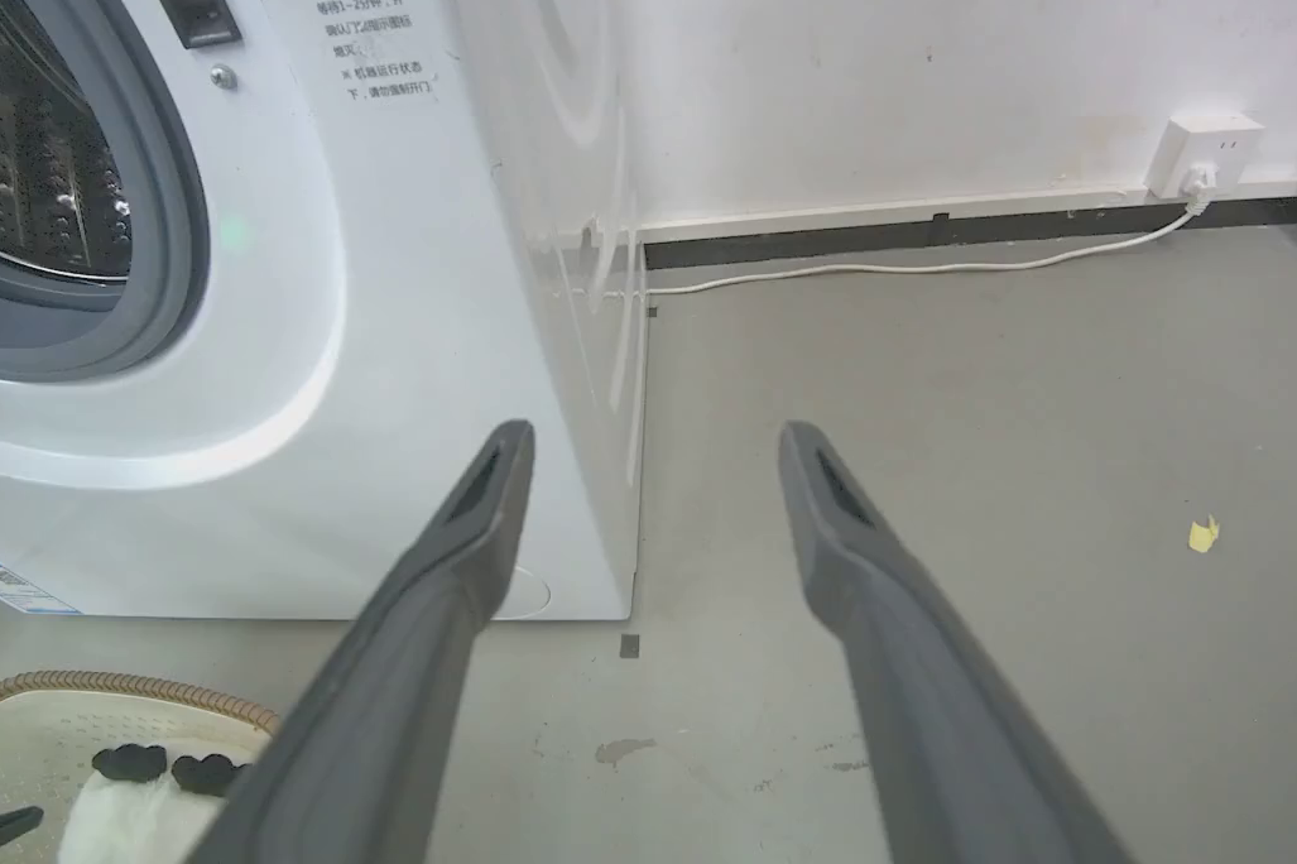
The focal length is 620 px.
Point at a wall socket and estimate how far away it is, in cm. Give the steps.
Location: (1204, 149)
Edge pixels: (1155, 157), (1254, 153)
Span in the image = sqrt((1254 - 1155)**2 + (157 - 153)**2) = 99 px
Actual span ~ 10.8 cm
Distance from the camera = focal length * actual span / span in the image = 620 * 10.8 / 99 = 67.6 cm
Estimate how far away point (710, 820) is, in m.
0.435
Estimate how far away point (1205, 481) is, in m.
0.557
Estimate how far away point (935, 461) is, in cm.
61.1
